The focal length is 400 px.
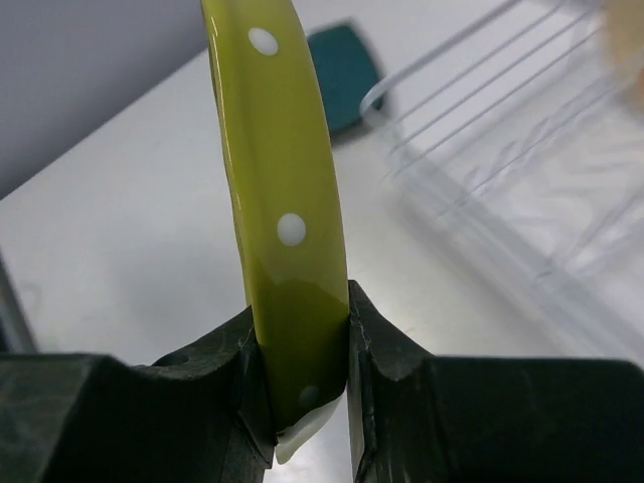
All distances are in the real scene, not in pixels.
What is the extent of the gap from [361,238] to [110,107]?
0.467 m

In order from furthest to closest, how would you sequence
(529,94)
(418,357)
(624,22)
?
1. (529,94)
2. (624,22)
3. (418,357)

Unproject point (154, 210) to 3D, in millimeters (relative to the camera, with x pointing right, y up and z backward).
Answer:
(-201, 33, -450)

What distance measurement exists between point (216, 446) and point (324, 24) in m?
0.581

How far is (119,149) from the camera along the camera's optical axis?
51.7 cm

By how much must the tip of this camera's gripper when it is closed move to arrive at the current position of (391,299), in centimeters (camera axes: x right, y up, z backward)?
(5.8, -3.3, -19.1)

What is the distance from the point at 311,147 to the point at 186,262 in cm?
34.4

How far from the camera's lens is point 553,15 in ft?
1.499

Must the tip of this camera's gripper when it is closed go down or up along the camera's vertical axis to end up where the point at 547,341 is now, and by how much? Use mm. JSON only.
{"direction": "down", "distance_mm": 59}

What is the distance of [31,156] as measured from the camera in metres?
0.562

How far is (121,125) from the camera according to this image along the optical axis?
0.541 meters

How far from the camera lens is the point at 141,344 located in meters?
0.374

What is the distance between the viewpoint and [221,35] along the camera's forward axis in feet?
0.299

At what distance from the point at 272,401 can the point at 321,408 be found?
0.014 meters

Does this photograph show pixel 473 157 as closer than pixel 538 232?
No

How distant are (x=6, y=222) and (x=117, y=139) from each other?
173 millimetres

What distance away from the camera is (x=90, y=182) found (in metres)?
0.500

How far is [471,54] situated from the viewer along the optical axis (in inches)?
17.92

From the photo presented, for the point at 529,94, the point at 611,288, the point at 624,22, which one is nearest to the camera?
the point at 611,288

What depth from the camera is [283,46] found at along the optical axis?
9.7 centimetres

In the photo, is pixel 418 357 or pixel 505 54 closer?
pixel 418 357

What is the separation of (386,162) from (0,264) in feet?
1.543

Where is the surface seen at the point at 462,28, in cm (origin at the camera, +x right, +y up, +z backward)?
(16.1, 25.7, -47.9)

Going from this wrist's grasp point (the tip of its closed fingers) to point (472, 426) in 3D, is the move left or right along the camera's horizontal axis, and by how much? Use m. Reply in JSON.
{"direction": "right", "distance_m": 0.016}

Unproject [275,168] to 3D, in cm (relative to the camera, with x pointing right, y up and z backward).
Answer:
(-1.3, 1.6, -9.2)

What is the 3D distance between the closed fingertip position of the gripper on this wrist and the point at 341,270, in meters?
0.048

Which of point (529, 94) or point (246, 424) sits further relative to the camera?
point (529, 94)
